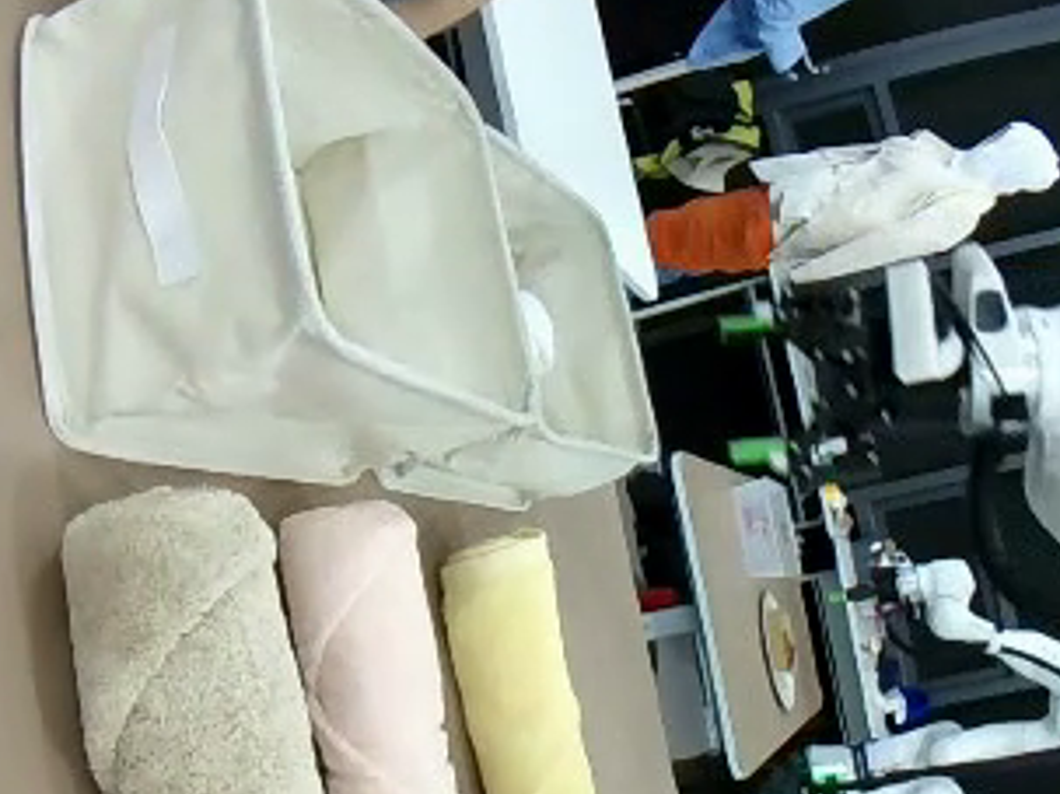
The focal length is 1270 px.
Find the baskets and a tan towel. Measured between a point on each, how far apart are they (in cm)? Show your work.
Baskets: pixel (292, 243), depth ≈ 47.4 cm
Tan towel: pixel (201, 732), depth ≈ 46.5 cm
Offset in the image plane ≈ 19.2 cm
Depth offset = 47.4 - 46.5 = 0.9 cm
Straight-line distance = √(offset in the image plane² + depth offset²) = √(19.2² + 0.9²) = 19.2 cm
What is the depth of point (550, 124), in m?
1.46
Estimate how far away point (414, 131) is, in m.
0.74
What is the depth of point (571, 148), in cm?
152.3
